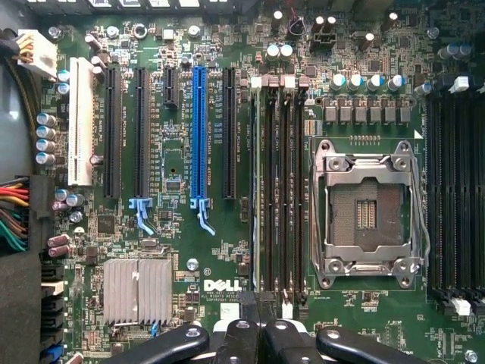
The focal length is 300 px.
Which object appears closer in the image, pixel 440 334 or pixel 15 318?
pixel 15 318

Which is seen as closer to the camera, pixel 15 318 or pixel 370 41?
pixel 15 318

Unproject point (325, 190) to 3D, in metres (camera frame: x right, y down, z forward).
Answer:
(0.057, 0.003, 0.204)

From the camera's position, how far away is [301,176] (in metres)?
0.207

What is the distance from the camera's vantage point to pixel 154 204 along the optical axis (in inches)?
8.30

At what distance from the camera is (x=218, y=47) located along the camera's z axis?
0.700 ft

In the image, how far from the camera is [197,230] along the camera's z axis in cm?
21.0

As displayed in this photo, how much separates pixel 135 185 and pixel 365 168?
6.19 inches

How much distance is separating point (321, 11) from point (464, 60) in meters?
0.109

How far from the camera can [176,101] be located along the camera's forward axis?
8.16 inches

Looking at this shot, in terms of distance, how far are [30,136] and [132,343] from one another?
0.163m

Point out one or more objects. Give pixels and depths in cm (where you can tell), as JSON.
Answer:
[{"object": "ram", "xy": [256, 190]}, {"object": "socket", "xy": [366, 212], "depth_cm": 20.9}]

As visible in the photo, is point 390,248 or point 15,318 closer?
point 15,318

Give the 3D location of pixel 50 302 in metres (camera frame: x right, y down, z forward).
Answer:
(-0.131, 0.080, 0.201)

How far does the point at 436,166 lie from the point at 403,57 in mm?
81

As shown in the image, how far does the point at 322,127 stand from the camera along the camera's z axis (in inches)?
8.32

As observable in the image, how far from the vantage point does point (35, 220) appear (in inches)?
7.51

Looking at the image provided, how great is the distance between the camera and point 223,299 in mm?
209
